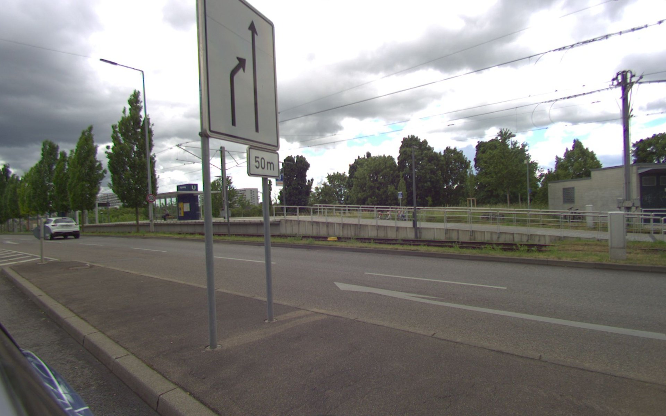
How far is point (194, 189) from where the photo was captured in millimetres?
34567

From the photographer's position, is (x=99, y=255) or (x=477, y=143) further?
(x=477, y=143)

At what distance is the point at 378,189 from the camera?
4952 cm

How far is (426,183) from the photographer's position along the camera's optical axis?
42.7 m

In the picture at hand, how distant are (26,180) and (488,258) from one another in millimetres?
58540

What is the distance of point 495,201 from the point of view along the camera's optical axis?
38345 mm

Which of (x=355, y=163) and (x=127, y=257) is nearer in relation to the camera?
(x=127, y=257)

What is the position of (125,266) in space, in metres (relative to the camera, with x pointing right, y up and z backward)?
(-5.98, -1.71, -10.20)

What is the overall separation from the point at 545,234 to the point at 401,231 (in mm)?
6568

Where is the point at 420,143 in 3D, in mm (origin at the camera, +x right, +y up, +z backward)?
(12367, 8237, -46353)

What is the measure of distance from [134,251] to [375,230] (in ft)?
39.1

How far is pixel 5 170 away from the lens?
2249 inches

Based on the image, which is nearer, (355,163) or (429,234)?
(429,234)

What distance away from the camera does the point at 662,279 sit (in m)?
6.66

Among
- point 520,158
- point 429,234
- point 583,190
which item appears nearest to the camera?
point 429,234

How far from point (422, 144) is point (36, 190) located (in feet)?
150

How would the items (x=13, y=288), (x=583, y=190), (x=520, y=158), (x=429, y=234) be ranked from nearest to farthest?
1. (x=13, y=288)
2. (x=429, y=234)
3. (x=583, y=190)
4. (x=520, y=158)

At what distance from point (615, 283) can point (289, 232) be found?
18.9 m

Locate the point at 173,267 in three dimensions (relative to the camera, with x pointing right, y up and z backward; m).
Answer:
(-4.37, -1.66, -9.78)

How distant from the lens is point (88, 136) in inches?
1296

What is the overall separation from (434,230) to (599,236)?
21.5 ft

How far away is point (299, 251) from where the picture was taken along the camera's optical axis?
42.5 ft

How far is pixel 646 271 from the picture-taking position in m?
7.48
